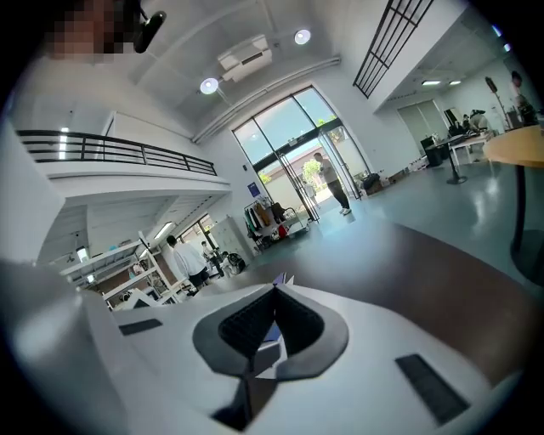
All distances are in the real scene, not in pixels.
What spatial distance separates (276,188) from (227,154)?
2120mm

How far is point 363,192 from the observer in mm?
3483

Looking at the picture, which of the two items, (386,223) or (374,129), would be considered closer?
(386,223)

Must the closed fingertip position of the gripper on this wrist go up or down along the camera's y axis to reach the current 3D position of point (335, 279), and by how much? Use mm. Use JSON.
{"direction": "down", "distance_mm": 121}

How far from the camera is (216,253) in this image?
186.60 inches

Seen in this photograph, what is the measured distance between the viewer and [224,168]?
4.102 metres

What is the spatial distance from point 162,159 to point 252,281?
3385 mm

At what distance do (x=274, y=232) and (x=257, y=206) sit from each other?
91.7 centimetres

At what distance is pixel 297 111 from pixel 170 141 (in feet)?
13.563

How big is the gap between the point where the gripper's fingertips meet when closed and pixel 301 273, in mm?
406

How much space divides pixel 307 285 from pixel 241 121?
5.288 metres

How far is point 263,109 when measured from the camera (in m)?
3.730

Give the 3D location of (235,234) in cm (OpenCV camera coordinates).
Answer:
(-131.0, 42.2, 408.6)

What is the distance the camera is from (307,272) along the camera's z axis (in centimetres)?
46.1

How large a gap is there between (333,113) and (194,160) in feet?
15.807

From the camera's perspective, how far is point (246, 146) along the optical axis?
4.082m

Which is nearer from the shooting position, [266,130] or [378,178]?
[378,178]

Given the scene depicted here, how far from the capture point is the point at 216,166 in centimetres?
412.2

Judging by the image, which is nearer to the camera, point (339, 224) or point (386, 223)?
point (386, 223)

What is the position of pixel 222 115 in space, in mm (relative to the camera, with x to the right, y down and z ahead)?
(-1753, -3483, 3314)

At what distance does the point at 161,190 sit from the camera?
5.848ft

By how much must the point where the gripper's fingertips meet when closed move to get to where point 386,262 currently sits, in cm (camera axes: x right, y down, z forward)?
(30.9, 5.9, 17.2)

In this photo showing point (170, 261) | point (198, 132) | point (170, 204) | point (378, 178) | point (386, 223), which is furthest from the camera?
point (170, 261)

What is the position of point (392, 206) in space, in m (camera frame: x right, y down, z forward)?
(2.299, -0.302, 2.012)

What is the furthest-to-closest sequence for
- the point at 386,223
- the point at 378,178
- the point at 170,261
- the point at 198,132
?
the point at 170,261 > the point at 198,132 > the point at 378,178 > the point at 386,223

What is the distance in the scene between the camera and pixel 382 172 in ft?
10.562

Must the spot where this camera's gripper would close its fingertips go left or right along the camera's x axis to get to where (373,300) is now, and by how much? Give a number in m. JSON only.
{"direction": "right", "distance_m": 0.222}
